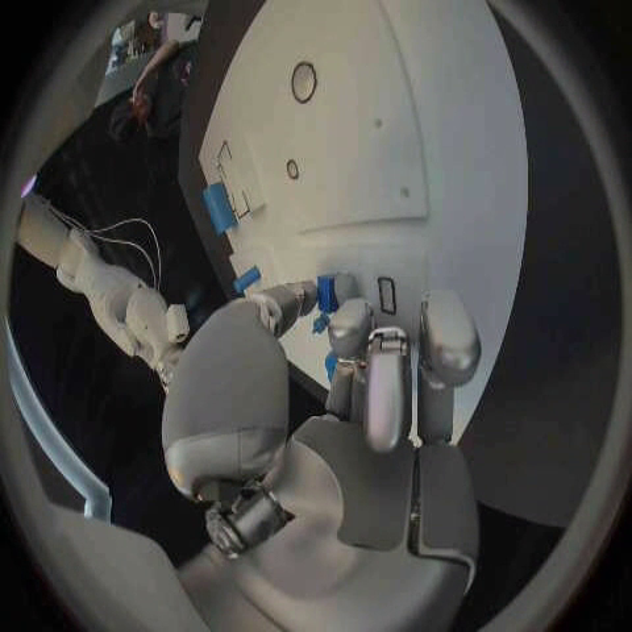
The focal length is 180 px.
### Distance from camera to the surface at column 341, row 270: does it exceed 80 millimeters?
Yes

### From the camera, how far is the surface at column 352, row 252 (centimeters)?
Approx. 12.3 centimeters

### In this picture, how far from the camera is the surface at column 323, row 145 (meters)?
Approx. 0.091 meters

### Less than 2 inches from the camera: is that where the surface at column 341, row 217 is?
No

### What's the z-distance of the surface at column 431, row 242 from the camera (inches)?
Approx. 3.3 inches

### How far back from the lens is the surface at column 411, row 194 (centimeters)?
Approx. 7.5 centimeters

